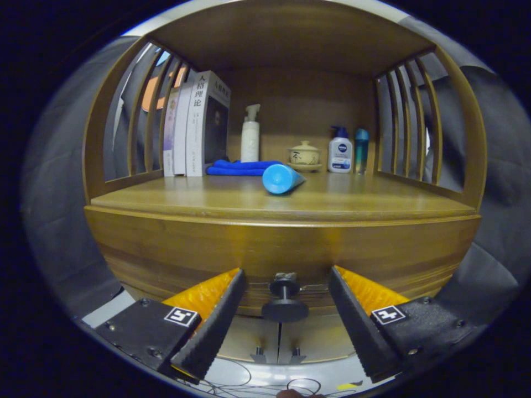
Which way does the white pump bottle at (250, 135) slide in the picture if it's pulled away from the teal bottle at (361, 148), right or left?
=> Left.
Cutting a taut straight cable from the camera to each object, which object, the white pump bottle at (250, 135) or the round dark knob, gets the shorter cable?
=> The round dark knob.
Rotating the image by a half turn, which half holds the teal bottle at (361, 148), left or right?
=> Left.
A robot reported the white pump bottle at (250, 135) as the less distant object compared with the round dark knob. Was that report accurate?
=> No.
